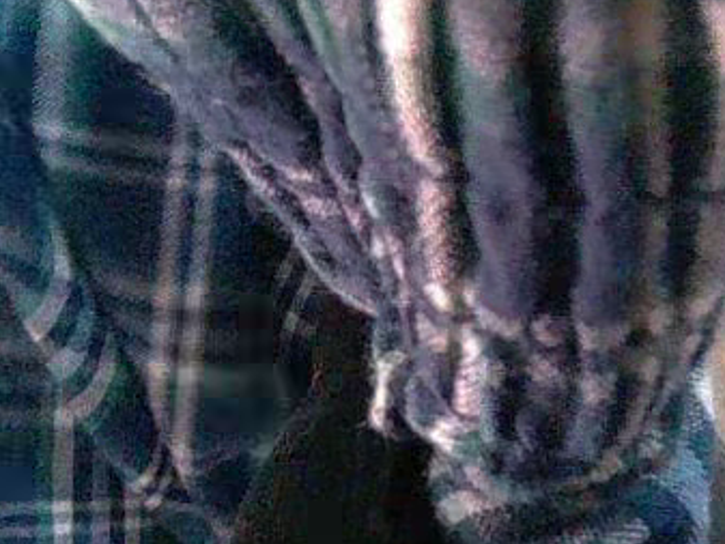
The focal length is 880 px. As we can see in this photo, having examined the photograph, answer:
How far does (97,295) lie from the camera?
0.318 ft

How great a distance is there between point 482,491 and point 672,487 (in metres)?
0.013

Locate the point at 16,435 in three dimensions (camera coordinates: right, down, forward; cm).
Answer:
(-4.0, 1.9, 10.5)

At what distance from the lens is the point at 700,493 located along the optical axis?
0.058 metres

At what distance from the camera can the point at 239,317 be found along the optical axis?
97 mm

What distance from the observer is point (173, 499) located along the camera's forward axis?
0.102m

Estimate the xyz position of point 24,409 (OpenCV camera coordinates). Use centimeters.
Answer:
(-4.0, 1.6, 10.6)

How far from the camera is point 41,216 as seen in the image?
96 mm

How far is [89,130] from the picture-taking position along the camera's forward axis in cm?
9.5

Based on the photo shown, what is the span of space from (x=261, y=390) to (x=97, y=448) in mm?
21

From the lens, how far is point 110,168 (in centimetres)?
9.6

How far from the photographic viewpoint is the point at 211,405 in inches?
3.83

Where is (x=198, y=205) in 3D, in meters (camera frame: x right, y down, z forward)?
(-0.018, -0.007, 0.096)

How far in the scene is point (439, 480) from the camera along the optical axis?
0.061 metres
